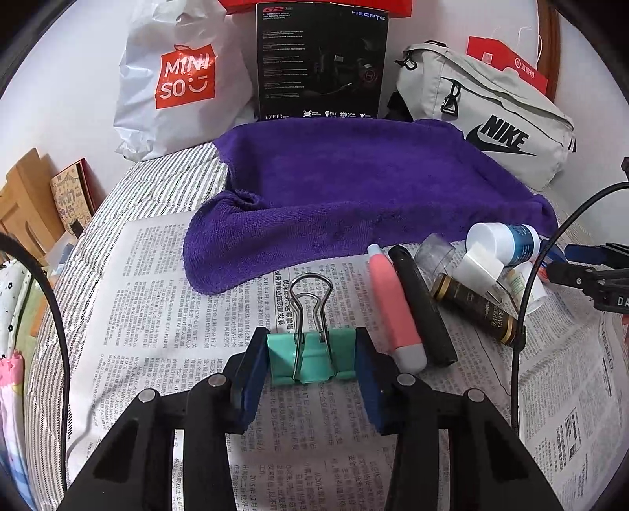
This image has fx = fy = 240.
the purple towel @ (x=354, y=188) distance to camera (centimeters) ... 21.1
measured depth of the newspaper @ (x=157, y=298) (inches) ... 5.4
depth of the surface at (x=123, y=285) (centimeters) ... 14.1
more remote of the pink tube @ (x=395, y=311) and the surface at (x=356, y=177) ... surface at (x=356, y=177)
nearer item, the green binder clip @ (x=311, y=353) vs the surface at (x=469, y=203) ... green binder clip @ (x=311, y=353)
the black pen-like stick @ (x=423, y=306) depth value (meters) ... 0.122
